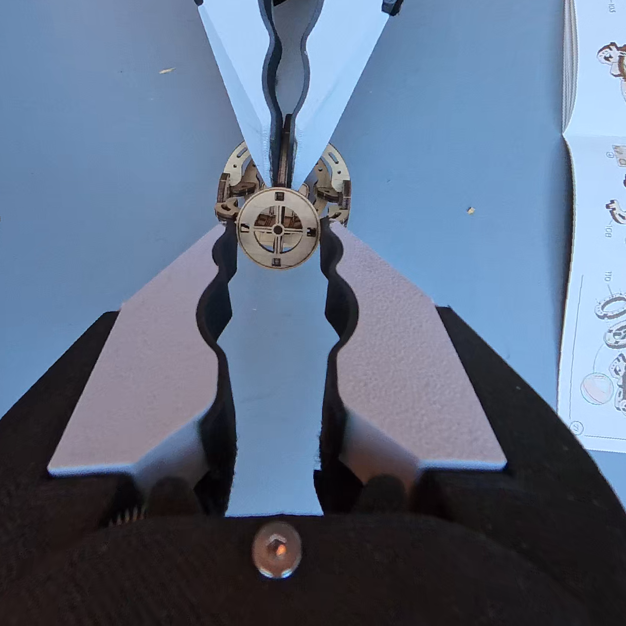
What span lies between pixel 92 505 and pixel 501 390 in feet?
0.23

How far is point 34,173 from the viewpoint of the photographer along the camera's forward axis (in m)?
0.20

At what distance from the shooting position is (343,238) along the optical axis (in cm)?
11.9

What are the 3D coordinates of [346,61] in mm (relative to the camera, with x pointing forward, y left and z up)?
(124, -10, 81)

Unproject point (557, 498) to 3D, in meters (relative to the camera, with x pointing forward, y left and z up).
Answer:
(0.066, -0.034, -0.025)

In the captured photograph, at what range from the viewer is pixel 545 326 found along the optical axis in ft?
0.70

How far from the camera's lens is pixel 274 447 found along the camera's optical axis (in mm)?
210

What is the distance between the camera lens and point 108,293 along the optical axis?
20.4 cm

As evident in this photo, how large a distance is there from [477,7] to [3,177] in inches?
10.40

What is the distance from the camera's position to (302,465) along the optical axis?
211 mm

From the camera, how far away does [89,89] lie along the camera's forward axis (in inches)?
7.82

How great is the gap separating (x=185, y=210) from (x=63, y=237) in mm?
65

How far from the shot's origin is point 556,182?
20.9cm

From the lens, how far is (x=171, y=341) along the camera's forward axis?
8.5 centimetres

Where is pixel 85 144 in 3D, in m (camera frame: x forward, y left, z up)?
(0.200, 0.121, 0.090)

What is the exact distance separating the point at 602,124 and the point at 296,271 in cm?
16.7
